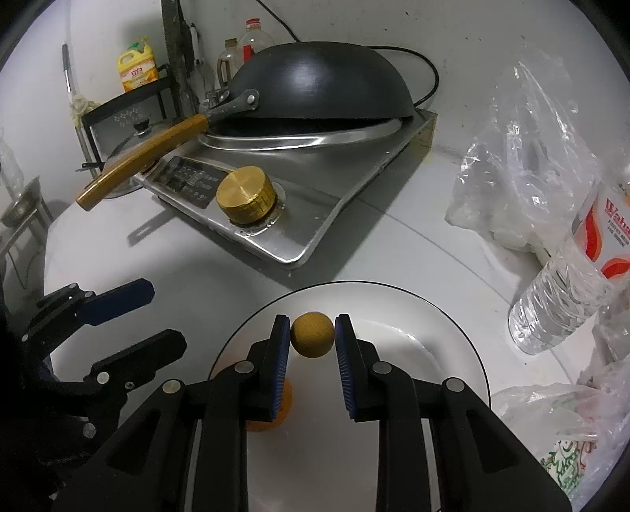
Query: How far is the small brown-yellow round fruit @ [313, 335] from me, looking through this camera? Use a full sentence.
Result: The small brown-yellow round fruit @ [313, 335] has a depth from the camera of 11.3 cm.
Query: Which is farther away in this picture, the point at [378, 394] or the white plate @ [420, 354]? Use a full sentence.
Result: Measured from the camera, the farther of the point at [378, 394] and the white plate @ [420, 354] is the white plate @ [420, 354].
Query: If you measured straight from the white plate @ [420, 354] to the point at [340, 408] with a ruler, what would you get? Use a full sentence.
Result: The 3D distance between the white plate @ [420, 354] and the point at [340, 408] comes to 6.6 cm.
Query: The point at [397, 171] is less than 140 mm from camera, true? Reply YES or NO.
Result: NO
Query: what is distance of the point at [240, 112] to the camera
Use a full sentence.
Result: The point at [240, 112] lies at roughly 24.3 cm from the camera.
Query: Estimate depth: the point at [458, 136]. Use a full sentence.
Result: The estimated depth of the point at [458, 136] from the camera is 36.8 cm.
